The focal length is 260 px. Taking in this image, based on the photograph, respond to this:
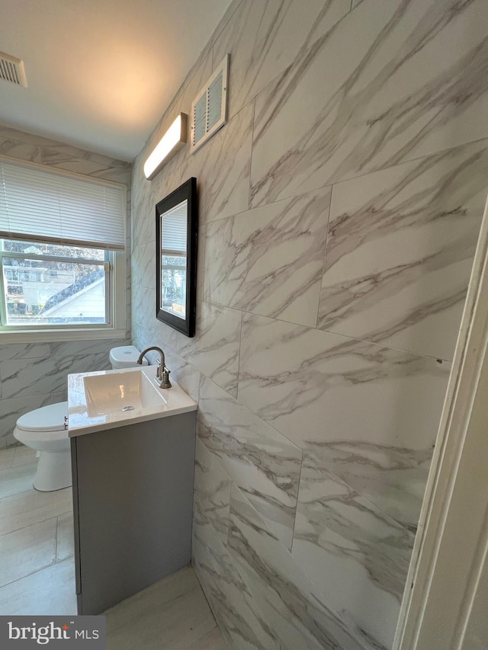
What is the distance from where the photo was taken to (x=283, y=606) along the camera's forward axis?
77 cm

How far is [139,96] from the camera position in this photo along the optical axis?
57.6 inches

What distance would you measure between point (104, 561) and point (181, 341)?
3.39ft

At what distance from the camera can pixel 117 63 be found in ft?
4.12

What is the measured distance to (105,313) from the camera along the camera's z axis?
8.06 ft

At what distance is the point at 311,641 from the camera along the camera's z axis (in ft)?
2.24

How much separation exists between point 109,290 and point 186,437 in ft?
5.76

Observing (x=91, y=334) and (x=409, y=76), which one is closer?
(x=409, y=76)

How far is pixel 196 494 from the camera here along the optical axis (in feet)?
4.33

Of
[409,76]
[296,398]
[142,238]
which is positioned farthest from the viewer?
[142,238]

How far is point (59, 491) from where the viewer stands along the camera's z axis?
5.78 feet

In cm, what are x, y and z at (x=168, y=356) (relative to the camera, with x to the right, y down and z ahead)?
(-48, 20, 163)

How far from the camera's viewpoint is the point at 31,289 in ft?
6.94

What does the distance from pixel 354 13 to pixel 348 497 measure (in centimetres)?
103

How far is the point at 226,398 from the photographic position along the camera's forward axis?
1.02 metres

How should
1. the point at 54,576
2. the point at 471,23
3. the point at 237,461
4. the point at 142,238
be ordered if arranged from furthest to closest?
1. the point at 142,238
2. the point at 54,576
3. the point at 237,461
4. the point at 471,23

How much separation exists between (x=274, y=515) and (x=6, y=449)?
246 cm

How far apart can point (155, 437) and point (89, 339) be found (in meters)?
1.60

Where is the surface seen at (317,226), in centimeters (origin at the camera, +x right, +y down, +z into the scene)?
(18, -24, 63)

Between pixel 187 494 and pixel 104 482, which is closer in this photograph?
pixel 104 482

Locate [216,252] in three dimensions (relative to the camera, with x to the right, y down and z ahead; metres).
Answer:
(-0.11, -0.30, 1.06)

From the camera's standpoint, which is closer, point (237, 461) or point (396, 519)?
point (396, 519)

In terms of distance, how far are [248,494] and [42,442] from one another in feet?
4.59
